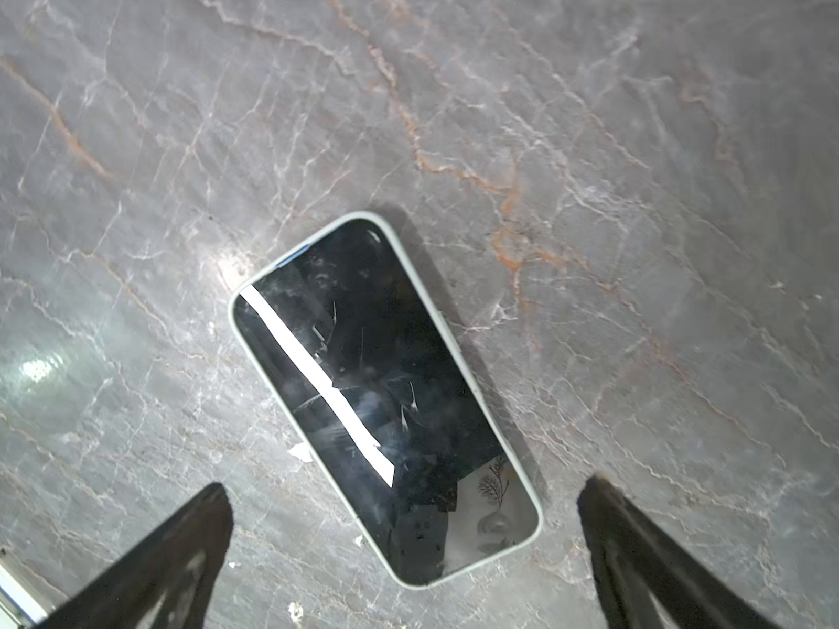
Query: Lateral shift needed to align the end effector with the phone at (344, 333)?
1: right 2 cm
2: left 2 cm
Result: 2
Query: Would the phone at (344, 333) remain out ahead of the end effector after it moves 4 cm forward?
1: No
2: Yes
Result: 2
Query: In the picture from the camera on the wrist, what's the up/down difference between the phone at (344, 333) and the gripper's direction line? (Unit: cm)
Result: up 1 cm
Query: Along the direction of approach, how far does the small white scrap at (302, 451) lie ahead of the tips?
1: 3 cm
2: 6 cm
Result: 2
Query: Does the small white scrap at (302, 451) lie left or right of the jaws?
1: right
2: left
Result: 2
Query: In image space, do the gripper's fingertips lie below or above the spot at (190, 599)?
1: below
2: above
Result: 2
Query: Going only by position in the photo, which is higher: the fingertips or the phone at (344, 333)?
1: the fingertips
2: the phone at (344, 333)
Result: 2
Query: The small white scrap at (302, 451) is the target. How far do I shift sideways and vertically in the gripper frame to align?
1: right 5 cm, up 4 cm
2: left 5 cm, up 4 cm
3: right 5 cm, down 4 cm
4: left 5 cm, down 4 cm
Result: 4
